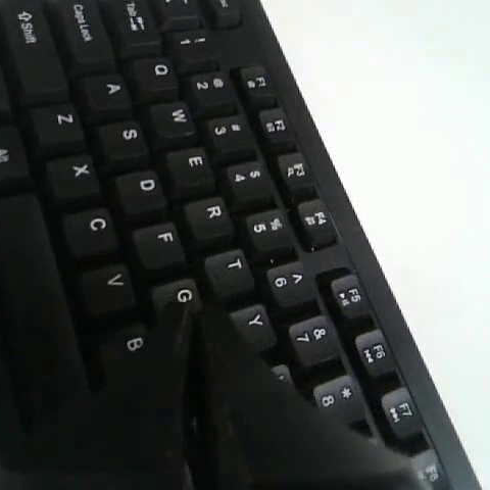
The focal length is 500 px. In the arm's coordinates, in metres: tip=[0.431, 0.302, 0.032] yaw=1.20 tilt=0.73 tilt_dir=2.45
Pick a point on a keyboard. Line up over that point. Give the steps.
Keyboard: at (108, 160)
Going straight down, the gripper lands at: (165, 370)
Offset right in the image ≈ -0.020 m
Offset up in the image ≈ 0.065 m
Image right, in the arm's axes = (cos(yaw), sin(yaw)) = (cos(1.20), sin(1.20)) = (0.362, 0.932)
Image up, in the arm's axes = (-sin(yaw), cos(yaw)) = (-0.932, 0.362)
Move = offset right × image right + offset up × image up = -0.020 × (0.362, 0.932) + 0.065 × (-0.932, 0.362) = (-0.068, 0.005) m
Target = tip + move = (0.431, 0.302) + (-0.068, 0.005) = (0.363, 0.307) m
Length of the move = √((-0.068)² + 0.005²) = 0.068 m
Lined up before the move (within 0.02 m)? 0.068 ≥ 0.02, so no
